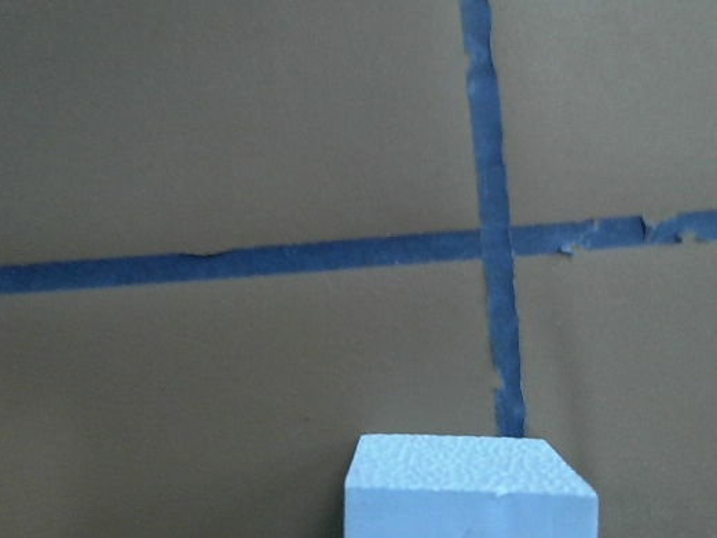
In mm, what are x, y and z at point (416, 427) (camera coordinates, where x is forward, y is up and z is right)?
(205, -51, 19)

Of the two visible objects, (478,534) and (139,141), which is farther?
(139,141)

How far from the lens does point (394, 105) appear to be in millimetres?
209

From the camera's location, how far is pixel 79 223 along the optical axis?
0.214 m

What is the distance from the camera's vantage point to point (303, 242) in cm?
20.9

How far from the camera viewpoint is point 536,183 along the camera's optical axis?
0.205 metres

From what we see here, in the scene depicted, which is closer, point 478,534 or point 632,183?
point 478,534

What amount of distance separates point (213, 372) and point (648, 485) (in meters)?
0.145

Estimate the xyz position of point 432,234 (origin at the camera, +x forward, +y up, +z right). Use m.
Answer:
(0.207, 0.011, 0.024)

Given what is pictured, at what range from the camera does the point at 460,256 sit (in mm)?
206

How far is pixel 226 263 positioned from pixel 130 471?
76 mm

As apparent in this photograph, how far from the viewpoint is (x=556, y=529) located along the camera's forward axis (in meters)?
0.140

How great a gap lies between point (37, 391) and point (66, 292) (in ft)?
0.113

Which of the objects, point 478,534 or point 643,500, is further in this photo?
point 643,500

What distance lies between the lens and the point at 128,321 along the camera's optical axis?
0.212 m

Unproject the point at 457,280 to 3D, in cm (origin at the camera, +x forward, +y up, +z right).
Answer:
(20.6, -0.4, 3.2)

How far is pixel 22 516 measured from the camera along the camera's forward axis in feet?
0.695

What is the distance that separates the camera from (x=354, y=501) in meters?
0.143

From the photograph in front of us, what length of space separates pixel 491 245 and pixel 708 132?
77 millimetres

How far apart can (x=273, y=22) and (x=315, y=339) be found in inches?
4.14

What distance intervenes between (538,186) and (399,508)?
0.113m
